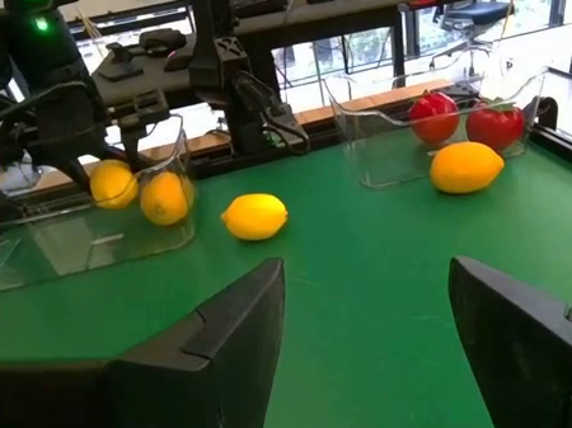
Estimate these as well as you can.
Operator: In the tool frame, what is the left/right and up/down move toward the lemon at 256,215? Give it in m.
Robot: left 0.097 m, then down 0.110 m
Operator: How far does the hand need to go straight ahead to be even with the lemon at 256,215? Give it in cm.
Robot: 30.9 cm
